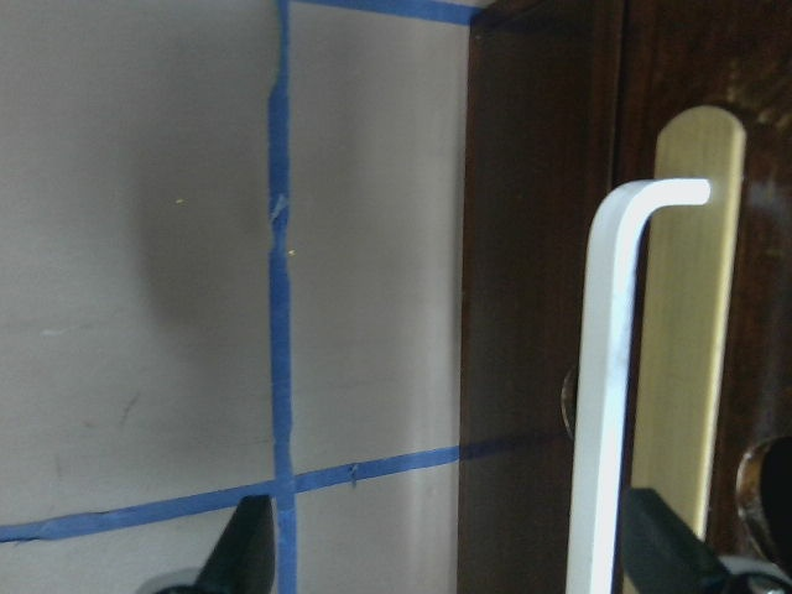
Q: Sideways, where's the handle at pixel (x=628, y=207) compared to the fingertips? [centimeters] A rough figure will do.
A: 5 to the right
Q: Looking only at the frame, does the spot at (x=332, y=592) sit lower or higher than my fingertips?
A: lower
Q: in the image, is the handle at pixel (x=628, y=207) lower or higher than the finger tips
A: higher
